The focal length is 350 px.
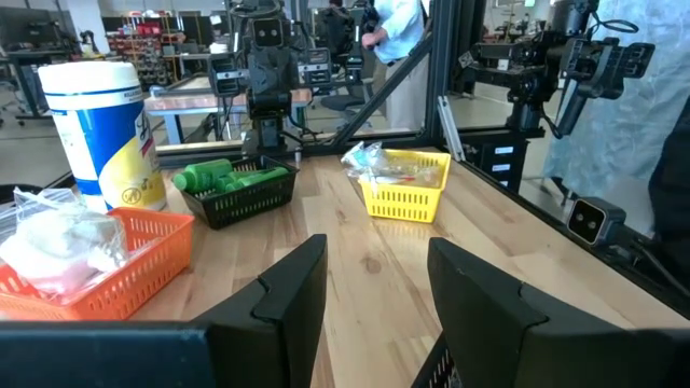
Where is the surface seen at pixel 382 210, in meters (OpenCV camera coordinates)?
(0.048, 0.019, 0.483)

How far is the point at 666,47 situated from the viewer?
152.2 centimetres

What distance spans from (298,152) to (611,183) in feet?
6.841

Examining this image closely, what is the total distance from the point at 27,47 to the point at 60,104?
5.471 metres

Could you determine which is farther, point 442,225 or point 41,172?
point 41,172

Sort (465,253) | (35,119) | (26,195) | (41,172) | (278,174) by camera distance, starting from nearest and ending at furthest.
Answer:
(465,253), (26,195), (278,174), (41,172), (35,119)

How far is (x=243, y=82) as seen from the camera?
1.775 feet

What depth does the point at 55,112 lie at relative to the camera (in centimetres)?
43.1

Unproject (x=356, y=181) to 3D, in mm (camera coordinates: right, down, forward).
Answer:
(15, -27, 620)

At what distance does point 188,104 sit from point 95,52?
3.748 metres

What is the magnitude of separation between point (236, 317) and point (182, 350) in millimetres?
26

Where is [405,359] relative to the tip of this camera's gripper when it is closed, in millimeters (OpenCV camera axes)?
(36, 110, 166)

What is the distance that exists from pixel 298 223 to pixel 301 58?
26.9cm

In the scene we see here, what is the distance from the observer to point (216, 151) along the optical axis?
0.750 meters

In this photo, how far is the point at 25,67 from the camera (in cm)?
451.5

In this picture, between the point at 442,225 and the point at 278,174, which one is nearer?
the point at 442,225

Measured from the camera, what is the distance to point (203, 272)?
38.8cm

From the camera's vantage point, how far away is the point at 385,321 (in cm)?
31.4

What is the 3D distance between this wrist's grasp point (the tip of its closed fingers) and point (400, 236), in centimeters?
34.4

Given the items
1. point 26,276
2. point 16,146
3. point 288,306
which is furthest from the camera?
point 16,146

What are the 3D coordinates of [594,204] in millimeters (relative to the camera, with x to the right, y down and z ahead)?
(280, 8, 392)

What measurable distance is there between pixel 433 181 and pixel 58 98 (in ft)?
1.657

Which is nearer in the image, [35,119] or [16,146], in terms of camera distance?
[16,146]

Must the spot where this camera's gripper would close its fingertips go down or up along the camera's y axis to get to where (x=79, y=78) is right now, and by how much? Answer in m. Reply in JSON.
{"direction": "up", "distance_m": 0.163}

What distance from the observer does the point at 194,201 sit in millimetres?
453

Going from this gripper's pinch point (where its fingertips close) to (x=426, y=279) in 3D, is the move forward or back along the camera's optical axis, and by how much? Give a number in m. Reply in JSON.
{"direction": "forward", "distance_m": 0.257}

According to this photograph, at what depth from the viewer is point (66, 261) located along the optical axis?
28.9 centimetres
